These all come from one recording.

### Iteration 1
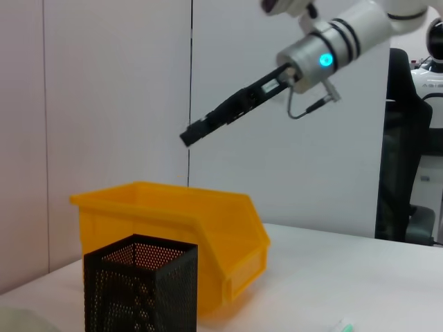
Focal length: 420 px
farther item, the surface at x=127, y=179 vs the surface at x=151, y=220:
The surface at x=127, y=179.
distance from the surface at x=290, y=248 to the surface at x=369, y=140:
26 centimetres.
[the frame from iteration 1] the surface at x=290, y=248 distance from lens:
72 centimetres.
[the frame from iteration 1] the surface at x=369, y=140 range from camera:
80 centimetres.

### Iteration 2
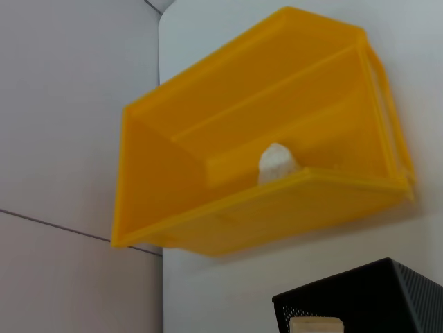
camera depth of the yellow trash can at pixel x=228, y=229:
33 centimetres.
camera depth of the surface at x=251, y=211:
29 centimetres.
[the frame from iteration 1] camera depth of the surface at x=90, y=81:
64 centimetres.
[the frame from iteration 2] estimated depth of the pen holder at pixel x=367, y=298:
21 centimetres.
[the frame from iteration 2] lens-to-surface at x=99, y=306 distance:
40 centimetres.
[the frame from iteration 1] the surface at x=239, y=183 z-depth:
90 centimetres.
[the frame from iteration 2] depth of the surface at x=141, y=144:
39 centimetres.
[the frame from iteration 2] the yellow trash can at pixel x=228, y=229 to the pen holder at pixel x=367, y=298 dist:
13 centimetres.
